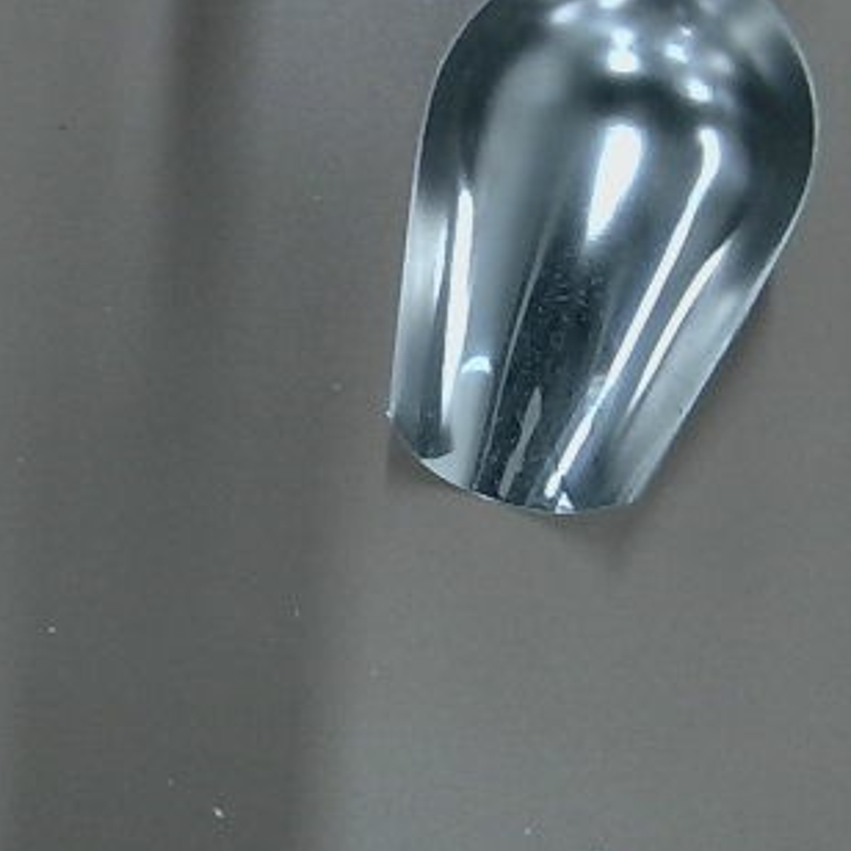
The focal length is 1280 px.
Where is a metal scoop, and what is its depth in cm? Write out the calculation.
Position in the image: (614, 164)
Edge pixels: (445, 58), (814, 125)
Size in the image = sqrt((814 - 445)^2 + (125 - 58)^2) = 375 px
Real size: about 9.2 cm
Distance = focal length * real size / size in the image = 1280 * 9.2 / 375 = 31.4 cm
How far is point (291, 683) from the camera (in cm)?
35.5
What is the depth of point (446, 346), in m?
0.339
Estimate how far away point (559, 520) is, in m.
0.353
